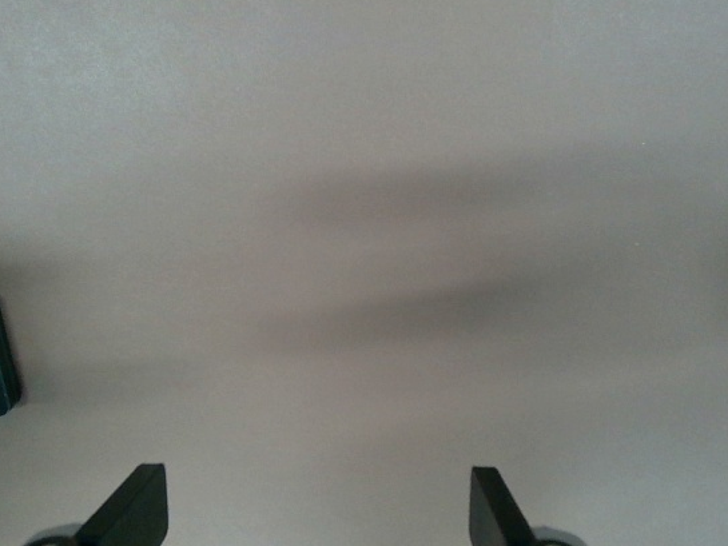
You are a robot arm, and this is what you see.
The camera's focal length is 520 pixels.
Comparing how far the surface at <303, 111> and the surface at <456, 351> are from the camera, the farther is the surface at <456, 351>.
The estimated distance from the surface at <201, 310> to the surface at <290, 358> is 7.0 centimeters.
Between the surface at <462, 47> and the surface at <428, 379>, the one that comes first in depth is the surface at <462, 47>.
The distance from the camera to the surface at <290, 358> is 36.6 centimeters.
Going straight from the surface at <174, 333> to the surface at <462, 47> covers 26.2 centimeters.
